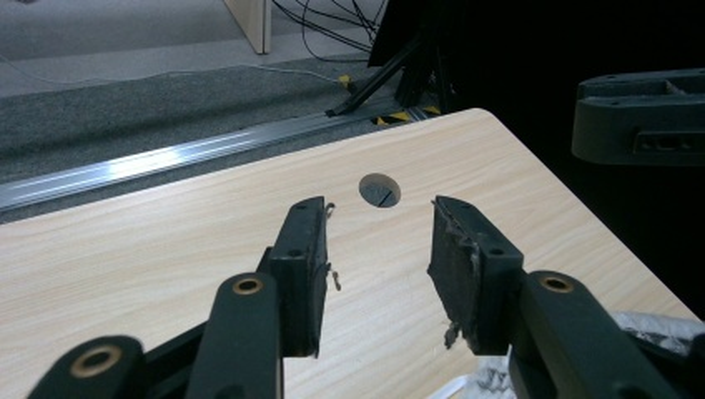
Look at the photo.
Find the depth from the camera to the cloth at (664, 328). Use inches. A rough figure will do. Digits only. 15
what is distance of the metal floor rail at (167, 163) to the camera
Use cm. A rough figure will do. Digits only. 114
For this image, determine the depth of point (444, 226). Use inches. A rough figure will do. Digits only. 4
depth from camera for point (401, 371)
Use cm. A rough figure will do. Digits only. 30
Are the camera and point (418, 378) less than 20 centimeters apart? nope
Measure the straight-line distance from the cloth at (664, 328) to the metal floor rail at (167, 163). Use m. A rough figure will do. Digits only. 1.22
